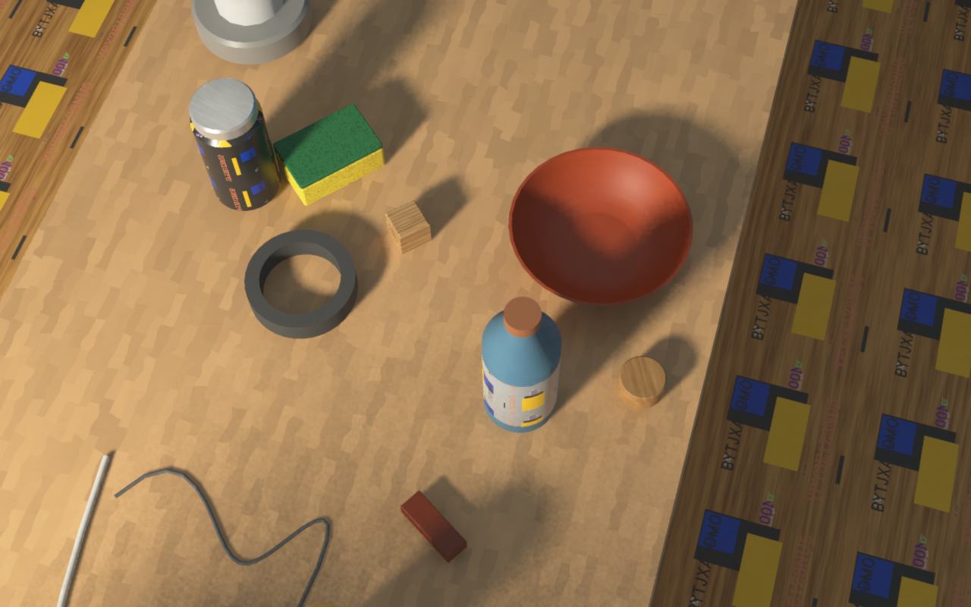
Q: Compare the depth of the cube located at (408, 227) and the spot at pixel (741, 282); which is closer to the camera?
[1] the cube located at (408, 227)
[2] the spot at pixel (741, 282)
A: [1] the cube located at (408, 227)
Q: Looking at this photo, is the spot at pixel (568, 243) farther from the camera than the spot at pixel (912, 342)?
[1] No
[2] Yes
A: [1] No
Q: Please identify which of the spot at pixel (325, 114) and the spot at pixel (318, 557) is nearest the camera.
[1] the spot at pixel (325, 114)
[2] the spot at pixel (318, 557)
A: [2] the spot at pixel (318, 557)
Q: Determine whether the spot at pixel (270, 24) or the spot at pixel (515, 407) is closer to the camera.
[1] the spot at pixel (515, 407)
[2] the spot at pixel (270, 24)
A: [1] the spot at pixel (515, 407)
